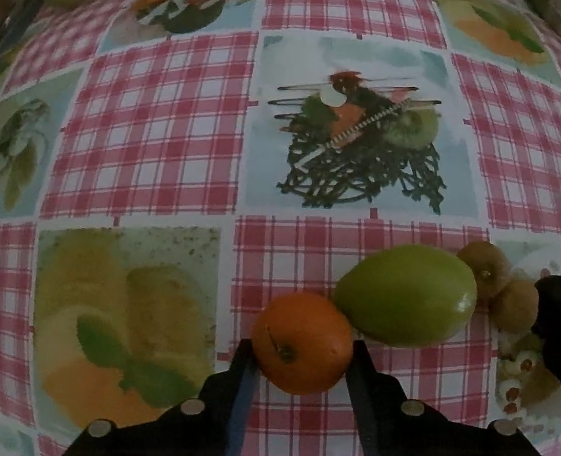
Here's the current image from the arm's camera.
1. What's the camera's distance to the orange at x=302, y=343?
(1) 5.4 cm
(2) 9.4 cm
2
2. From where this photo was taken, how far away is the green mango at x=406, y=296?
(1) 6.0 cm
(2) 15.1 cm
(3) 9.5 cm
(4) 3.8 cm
3
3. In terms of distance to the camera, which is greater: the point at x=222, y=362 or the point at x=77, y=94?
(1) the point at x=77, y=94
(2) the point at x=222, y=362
1
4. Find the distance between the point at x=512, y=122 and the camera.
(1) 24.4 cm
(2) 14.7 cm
2
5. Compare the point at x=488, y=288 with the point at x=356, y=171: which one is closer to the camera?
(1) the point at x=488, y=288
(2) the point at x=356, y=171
1
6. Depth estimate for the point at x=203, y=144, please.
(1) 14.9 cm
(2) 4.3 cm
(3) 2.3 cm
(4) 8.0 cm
1
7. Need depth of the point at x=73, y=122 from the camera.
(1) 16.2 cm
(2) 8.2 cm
1
